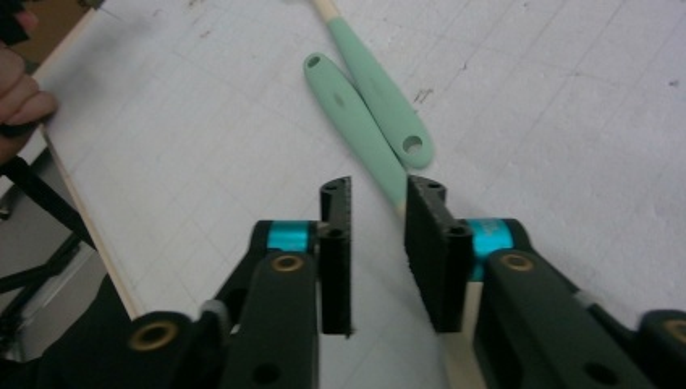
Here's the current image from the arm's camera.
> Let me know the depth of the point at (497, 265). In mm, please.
roughly 65 mm
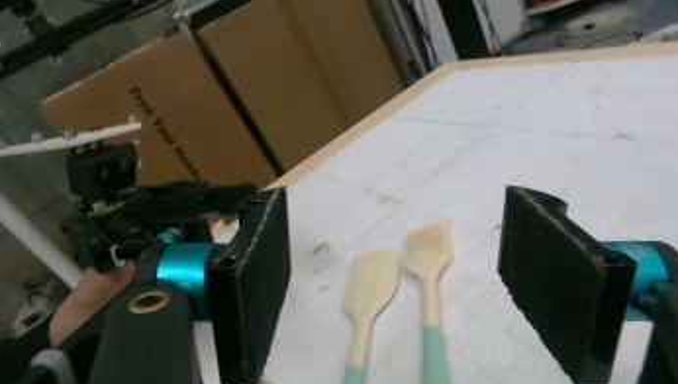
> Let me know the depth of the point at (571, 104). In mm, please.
roughly 377 mm
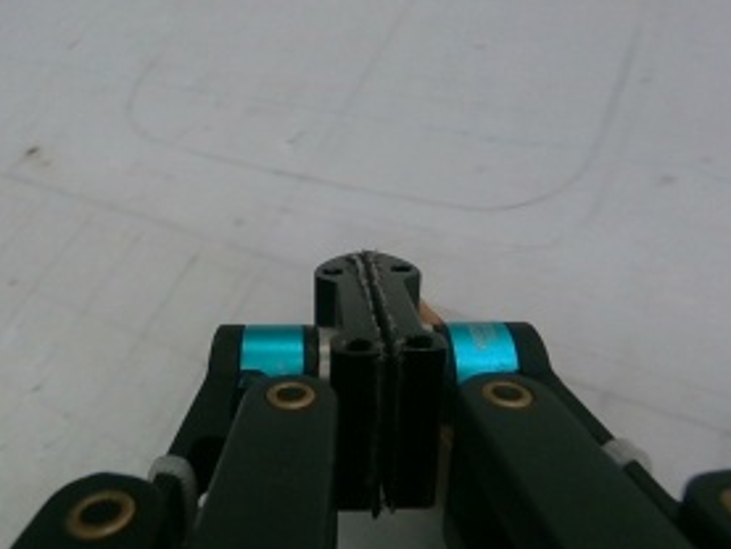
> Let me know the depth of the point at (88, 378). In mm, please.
roughly 126 mm
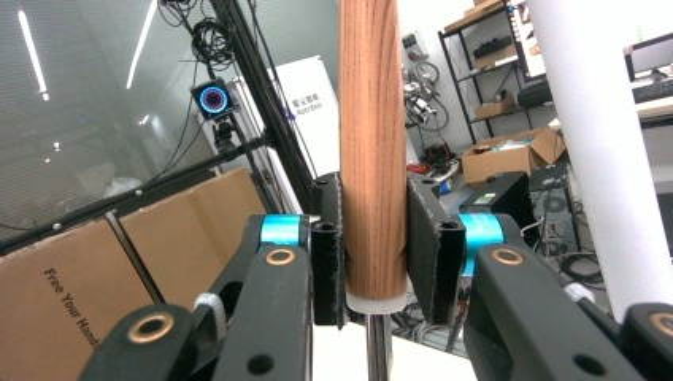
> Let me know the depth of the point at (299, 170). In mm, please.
roughly 1516 mm
